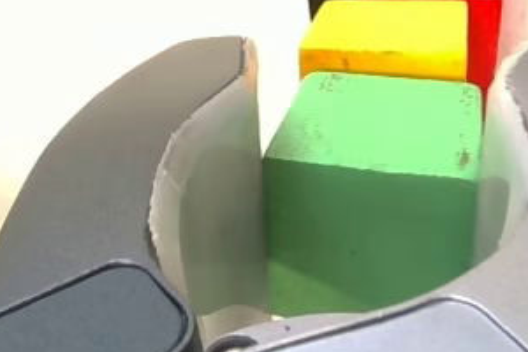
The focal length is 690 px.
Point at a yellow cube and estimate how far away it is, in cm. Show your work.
Pixel: (405, 37)
Edge pixels: (305, 37), (467, 40)
Size in pixels = √((467 - 305)² + (40 - 37)²) = 162 px
Real size ≈ 3.9 cm
Depth = focal length × real size / size in pixels = 690 × 3.9 / 162 = 16.6 cm
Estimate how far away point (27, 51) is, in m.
0.287
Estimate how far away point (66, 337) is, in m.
0.068
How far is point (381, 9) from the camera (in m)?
0.187
